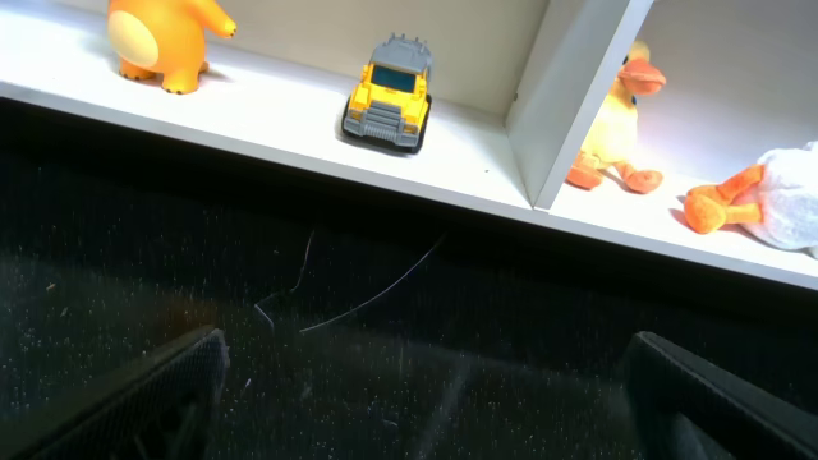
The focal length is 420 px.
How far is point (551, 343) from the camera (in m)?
0.327
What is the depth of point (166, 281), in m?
0.291
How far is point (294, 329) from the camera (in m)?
0.283
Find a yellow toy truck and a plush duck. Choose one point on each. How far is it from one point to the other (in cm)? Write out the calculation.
Yellow toy truck: at (390, 100), depth ≈ 29.4 cm
Plush duck: at (609, 145), depth ≈ 34.2 cm
Offset across the image ≈ 18.1 cm
Depth offset = 34.2 - 29.4 = 4.8 cm
Total distance = √(offset across the image² + depth offset²) = √(18.1² + 4.8²) = 18.7 cm
